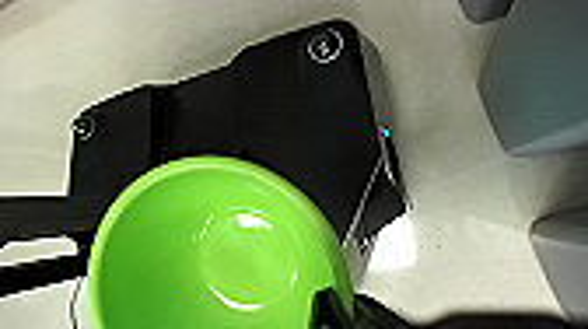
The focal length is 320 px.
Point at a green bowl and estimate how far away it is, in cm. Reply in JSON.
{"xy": [218, 246], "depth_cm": 17.8}
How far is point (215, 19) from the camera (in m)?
0.94
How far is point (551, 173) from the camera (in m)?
0.61
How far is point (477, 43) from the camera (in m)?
0.68
